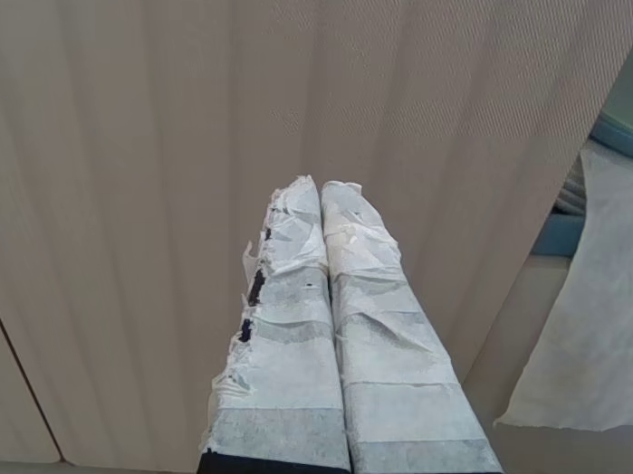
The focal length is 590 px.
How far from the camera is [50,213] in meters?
0.38

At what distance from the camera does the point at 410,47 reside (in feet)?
1.02

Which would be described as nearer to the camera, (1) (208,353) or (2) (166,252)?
(2) (166,252)

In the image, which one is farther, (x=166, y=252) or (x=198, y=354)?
(x=198, y=354)

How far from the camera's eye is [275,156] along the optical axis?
35.7cm

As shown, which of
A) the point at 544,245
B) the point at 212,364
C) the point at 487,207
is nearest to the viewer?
the point at 487,207

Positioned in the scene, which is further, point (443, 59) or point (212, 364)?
point (212, 364)

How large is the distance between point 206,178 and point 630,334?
1.242 feet

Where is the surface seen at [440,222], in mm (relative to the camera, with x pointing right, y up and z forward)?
(81, 10, 400)

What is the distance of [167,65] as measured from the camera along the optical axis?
0.31 meters

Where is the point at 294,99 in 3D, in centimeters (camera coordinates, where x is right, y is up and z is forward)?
(-1.3, 7.7, 33.1)

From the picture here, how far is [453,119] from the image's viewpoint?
0.34m

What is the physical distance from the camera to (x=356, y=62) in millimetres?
316

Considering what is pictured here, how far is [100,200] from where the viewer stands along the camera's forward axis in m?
0.38

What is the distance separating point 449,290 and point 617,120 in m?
0.17

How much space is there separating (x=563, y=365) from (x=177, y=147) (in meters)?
0.40

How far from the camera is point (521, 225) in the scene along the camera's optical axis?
40.5 cm

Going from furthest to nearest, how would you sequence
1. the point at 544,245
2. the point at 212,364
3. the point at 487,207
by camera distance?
the point at 212,364, the point at 544,245, the point at 487,207

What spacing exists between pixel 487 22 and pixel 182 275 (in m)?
0.26

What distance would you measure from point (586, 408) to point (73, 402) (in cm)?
49.4

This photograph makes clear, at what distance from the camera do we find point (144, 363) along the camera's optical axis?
0.51 metres

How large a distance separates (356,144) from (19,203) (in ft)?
0.73

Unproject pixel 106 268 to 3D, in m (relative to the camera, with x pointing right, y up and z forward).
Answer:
(-0.154, -0.023, 0.422)
